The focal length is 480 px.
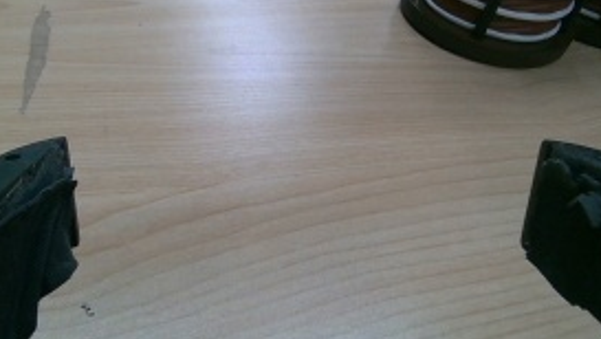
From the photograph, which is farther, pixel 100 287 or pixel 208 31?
pixel 208 31

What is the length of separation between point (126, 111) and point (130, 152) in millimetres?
27

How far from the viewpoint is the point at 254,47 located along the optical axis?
0.867 feet

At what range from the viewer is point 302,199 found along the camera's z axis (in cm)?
19.5

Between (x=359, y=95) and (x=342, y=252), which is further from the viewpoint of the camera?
(x=359, y=95)

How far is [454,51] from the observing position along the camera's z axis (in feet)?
0.964

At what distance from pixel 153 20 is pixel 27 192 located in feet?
0.712

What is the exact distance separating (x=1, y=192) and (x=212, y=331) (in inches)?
3.84

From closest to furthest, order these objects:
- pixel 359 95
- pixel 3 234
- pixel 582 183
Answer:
pixel 3 234
pixel 582 183
pixel 359 95

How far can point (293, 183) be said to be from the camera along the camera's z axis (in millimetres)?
199

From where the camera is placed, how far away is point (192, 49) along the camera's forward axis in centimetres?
25.3

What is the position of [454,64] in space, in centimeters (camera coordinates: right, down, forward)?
(8.9, -6.1, 28.7)

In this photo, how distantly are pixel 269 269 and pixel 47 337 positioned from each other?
7.4cm

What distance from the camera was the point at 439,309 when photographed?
0.172 m

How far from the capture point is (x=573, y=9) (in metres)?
0.299

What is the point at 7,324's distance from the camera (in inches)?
2.64

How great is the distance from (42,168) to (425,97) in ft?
0.704

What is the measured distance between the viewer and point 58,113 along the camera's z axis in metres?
0.202

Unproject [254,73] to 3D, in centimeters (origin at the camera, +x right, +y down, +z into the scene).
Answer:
(-2.4, -5.0, 24.7)

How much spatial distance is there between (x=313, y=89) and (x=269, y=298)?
0.121 metres

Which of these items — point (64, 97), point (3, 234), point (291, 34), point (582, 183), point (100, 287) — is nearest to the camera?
point (3, 234)

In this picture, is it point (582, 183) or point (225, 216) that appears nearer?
point (582, 183)

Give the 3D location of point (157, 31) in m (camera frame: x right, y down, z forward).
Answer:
(-0.080, -0.077, 0.258)
